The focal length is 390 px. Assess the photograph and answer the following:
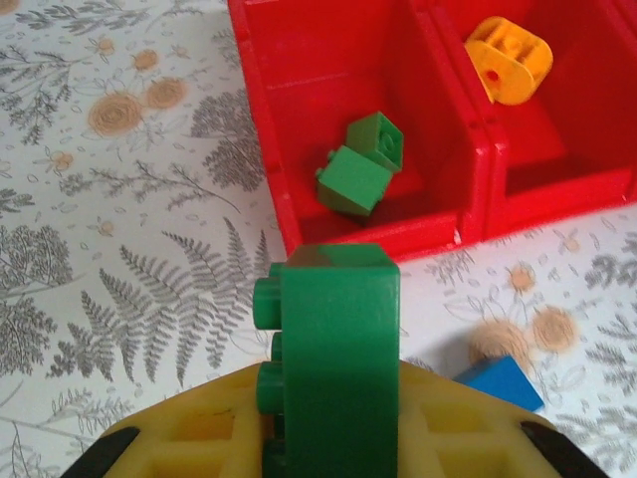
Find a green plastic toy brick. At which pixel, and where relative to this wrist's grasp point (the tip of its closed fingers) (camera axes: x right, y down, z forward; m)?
[338,359], offset (0.001, -0.014, -0.029)

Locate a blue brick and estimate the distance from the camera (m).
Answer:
(500, 382), 0.214 m

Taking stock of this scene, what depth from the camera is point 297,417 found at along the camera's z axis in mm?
65

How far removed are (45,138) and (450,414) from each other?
33.8 cm

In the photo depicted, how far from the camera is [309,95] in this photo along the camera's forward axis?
306 millimetres

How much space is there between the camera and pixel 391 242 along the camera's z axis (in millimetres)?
230

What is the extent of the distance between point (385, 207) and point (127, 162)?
19.3cm

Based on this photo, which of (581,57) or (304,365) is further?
(581,57)

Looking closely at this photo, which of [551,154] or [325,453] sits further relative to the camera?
[551,154]

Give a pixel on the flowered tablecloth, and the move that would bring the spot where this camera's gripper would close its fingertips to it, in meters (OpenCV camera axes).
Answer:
(130, 250), offset (-0.133, -0.027, 0.171)

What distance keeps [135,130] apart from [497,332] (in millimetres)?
299

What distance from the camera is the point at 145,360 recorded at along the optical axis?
242 mm

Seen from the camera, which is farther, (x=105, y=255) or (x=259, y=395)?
(x=105, y=255)

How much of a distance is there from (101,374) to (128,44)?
26.2cm

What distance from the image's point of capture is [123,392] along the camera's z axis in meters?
0.235

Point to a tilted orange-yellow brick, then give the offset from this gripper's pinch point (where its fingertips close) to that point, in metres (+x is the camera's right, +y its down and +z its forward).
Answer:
(510, 60), offset (0.132, -0.162, 0.179)

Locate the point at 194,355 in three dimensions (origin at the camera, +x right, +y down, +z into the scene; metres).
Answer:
(-0.080, 0.073, 0.244)

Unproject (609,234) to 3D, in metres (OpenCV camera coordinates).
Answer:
(0.210, -0.004, 0.280)

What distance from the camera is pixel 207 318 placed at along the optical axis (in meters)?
0.252

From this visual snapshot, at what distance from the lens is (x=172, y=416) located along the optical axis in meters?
0.068

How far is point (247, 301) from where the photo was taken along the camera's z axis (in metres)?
0.256
